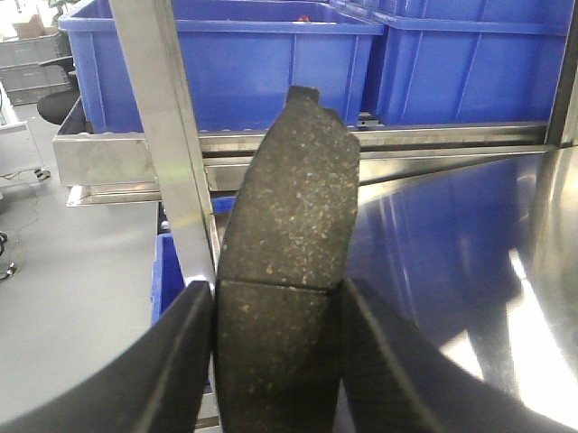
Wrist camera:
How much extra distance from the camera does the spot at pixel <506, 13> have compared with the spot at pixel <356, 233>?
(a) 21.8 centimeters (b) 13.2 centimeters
b
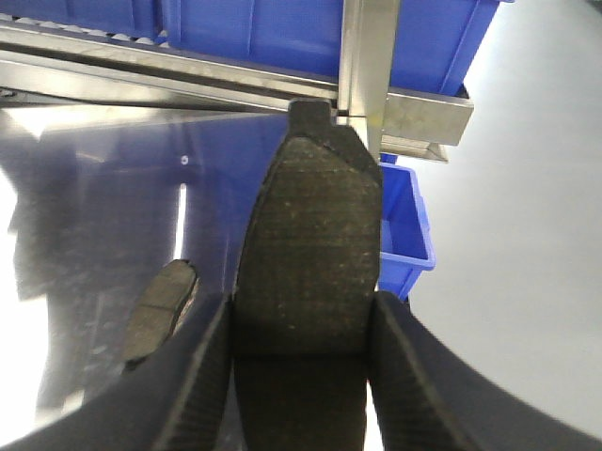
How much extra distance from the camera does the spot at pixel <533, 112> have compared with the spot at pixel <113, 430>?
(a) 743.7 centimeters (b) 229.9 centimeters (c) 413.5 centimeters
b
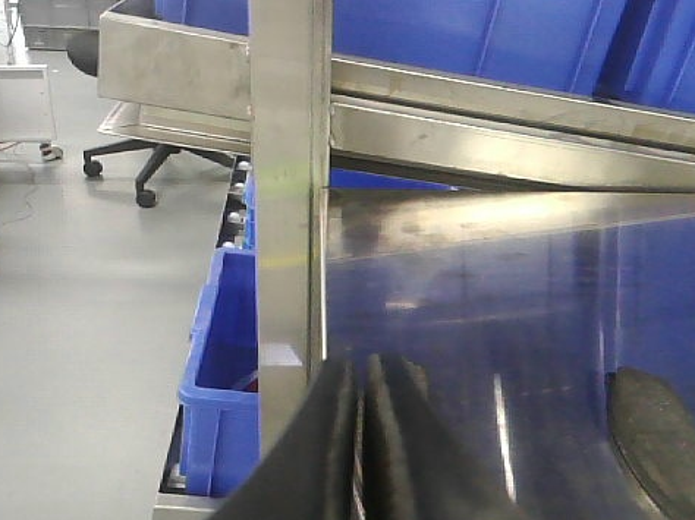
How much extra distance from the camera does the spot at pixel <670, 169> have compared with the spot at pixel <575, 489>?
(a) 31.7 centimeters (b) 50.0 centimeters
a
